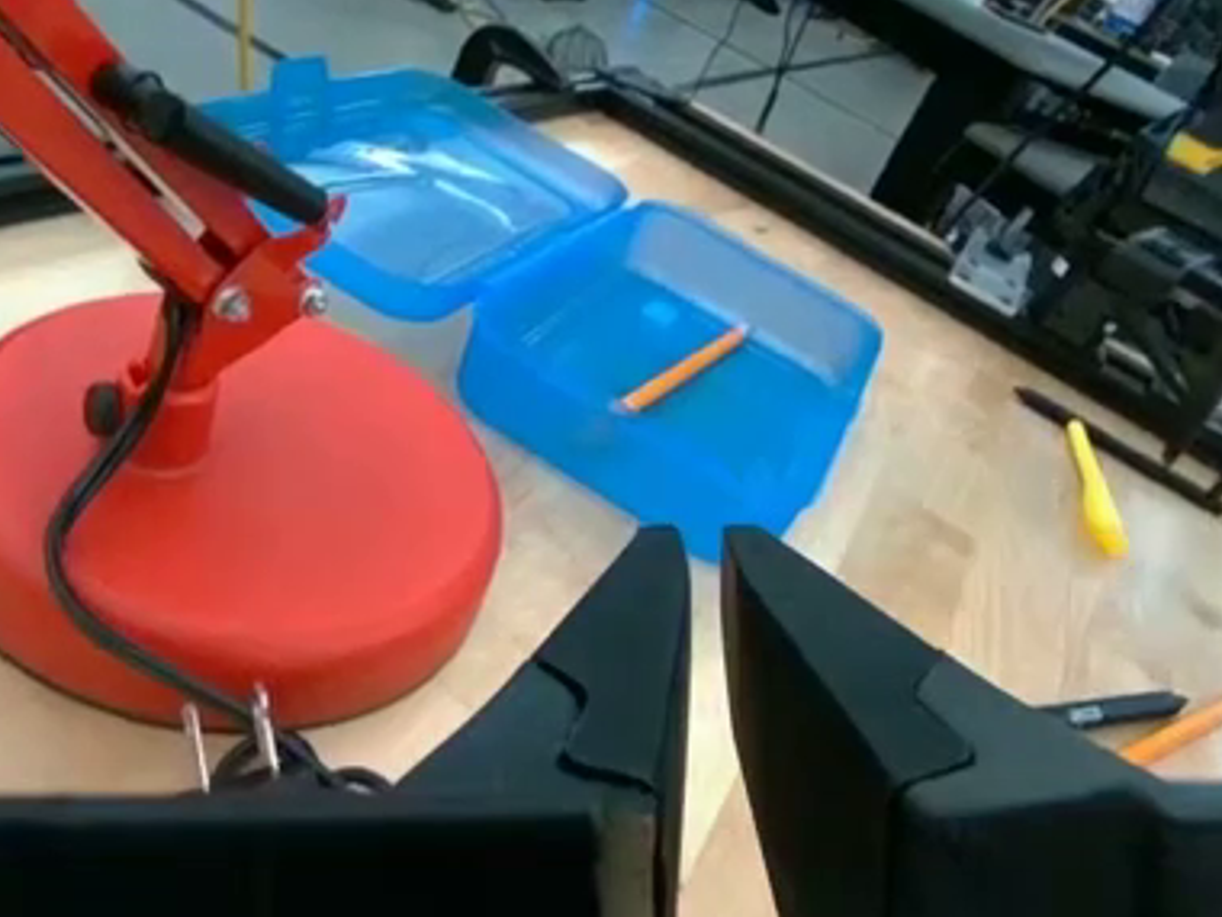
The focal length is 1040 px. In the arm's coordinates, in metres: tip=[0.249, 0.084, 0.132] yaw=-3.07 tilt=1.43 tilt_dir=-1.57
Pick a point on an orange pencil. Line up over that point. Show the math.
Orange pencil: pixel (1201, 722)
Going straight down, the gripper lands: below the image
Gap right in the image ≈ 0.302 m
Gap up in the image ≈ 0.198 m
Image right, in the arm's axes = (cos(yaw), sin(yaw)) = (cos(-3.07), sin(-3.07)) = (-0.997, -0.072)
Image up, in the arm's axes = (-sin(yaw), cos(yaw)) = (0.072, -0.997)
Move = gap right * image right + gap up * image up = 0.302 * (-0.997, -0.072) + 0.198 * (0.072, -0.997) = (-0.287, -0.219) m
New position = tip + move = (0.249, 0.084) + (-0.287, -0.219) = (-0.038, -0.135) m
Length of the move = sqrt((-0.287)^2 + (-0.219)^2) = 0.361 m
Lined up to begin with (within 0.02 m)? 0.361 >= 0.02, so no
